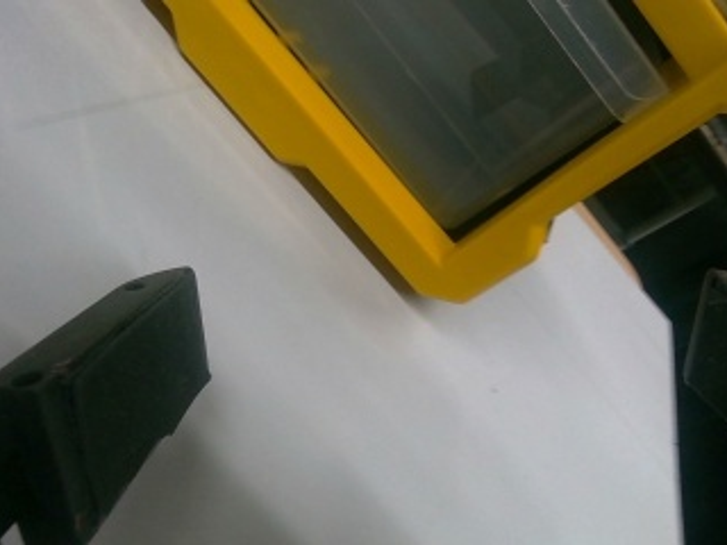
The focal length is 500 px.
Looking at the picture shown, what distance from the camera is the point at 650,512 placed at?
211mm

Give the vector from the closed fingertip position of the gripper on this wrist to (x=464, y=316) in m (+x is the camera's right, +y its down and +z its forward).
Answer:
(0.023, 0.011, 0.085)

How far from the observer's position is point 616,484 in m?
0.21

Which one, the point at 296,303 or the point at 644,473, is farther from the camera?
the point at 644,473

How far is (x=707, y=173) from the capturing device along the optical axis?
1.08 m

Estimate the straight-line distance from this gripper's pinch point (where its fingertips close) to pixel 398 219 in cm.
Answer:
5.2

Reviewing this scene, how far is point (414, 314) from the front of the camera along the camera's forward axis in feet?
0.58

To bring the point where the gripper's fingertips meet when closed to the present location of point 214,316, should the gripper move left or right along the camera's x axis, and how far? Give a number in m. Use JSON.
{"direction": "left", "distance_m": 0.056}

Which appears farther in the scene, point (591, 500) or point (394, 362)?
point (591, 500)

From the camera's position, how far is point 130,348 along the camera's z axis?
0.239 feet

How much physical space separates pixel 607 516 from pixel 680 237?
4.349ft

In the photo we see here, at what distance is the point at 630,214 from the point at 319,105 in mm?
1413

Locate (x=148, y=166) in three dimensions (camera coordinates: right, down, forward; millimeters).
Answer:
(-58, -29, 140)

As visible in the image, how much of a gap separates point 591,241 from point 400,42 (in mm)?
245

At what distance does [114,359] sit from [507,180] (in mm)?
119

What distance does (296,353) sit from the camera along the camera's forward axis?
0.14 meters

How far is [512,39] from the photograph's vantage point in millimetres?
130

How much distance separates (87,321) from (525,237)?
0.367 ft

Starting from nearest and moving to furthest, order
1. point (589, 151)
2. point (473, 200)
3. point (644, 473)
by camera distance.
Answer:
point (589, 151) → point (473, 200) → point (644, 473)

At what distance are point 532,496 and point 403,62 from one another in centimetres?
15.2

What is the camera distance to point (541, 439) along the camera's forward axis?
0.19 metres

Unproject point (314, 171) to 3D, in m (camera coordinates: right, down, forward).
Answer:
(-0.016, -0.033, 0.164)

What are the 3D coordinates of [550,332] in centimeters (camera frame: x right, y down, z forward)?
(9.2, 2.9, 23.4)

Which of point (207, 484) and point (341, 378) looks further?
point (341, 378)

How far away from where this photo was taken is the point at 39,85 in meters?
0.13

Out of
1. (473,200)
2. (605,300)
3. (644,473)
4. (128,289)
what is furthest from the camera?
(605,300)

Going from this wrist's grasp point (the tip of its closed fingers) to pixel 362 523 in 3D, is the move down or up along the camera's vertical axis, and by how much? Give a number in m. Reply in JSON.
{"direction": "down", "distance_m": 0.058}
